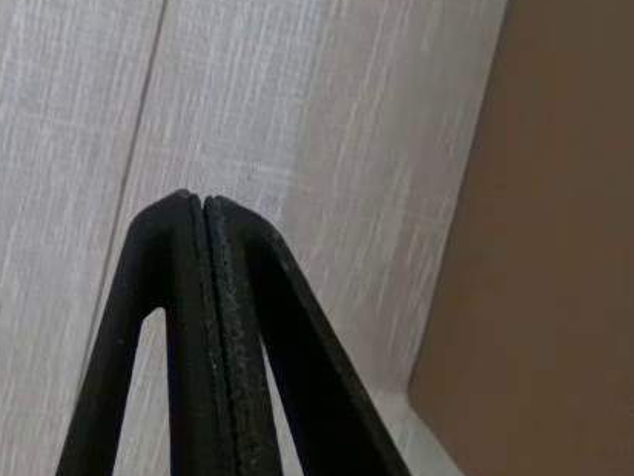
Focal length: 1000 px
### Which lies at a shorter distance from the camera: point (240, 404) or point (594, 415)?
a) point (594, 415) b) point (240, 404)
b

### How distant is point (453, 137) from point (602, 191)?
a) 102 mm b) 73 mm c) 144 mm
b

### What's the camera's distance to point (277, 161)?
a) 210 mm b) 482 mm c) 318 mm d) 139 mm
c

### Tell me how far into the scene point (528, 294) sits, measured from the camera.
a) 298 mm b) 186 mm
a

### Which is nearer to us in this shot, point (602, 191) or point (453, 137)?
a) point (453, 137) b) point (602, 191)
b

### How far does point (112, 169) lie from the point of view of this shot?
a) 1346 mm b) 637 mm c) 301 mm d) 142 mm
c

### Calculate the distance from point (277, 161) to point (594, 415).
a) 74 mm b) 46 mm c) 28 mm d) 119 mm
d

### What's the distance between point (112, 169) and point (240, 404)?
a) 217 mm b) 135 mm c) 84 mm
a

